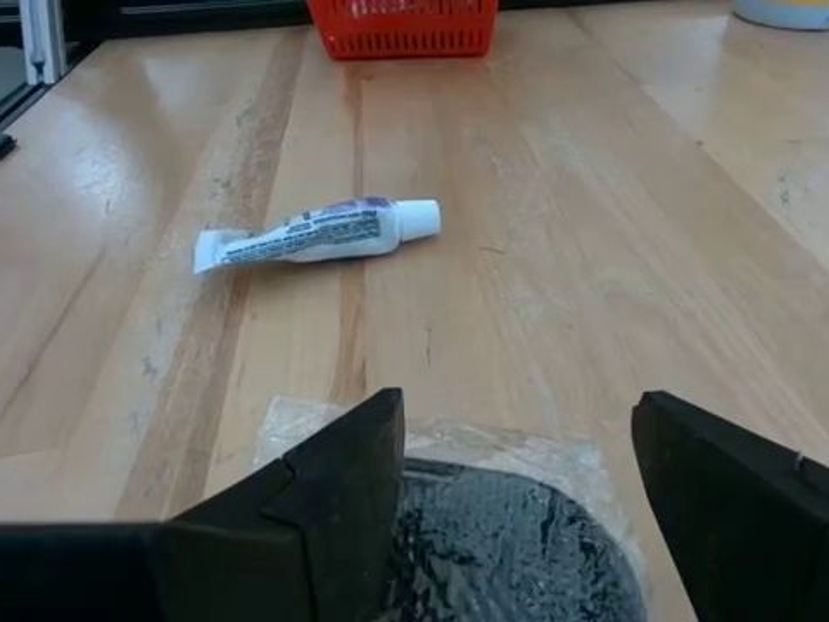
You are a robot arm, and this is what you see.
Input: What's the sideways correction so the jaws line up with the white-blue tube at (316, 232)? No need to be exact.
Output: The sideways correction needed to align the end effector with the white-blue tube at (316, 232) is 7 cm to the left.
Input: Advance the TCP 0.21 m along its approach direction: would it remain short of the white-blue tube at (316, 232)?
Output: no
